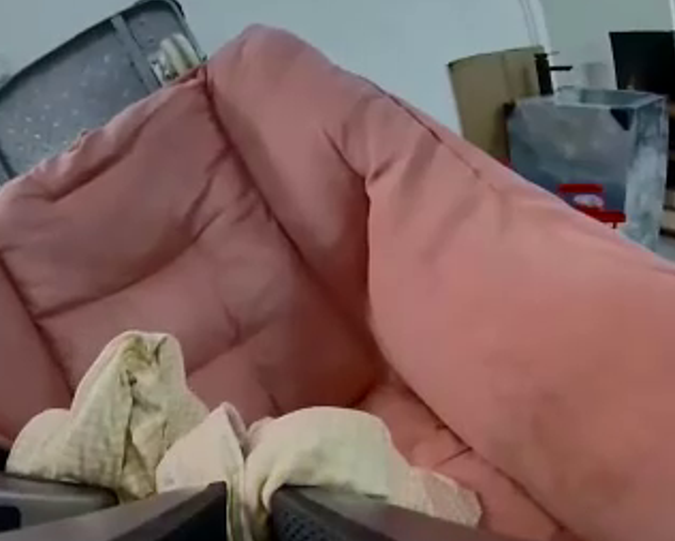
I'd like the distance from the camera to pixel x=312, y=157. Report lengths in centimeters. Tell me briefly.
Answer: Pixel x=312, y=157 has a depth from the camera of 35.3cm.
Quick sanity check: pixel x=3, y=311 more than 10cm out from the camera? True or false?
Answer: True.
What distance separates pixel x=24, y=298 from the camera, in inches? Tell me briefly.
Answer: Pixel x=24, y=298 is at a depth of 11.5in.
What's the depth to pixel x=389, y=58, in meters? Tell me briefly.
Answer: In this image, the depth of pixel x=389, y=58 is roughly 1.065m.
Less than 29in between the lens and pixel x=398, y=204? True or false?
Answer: True.
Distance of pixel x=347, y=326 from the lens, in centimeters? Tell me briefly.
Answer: The z-distance from the camera to pixel x=347, y=326 is 38.0cm.
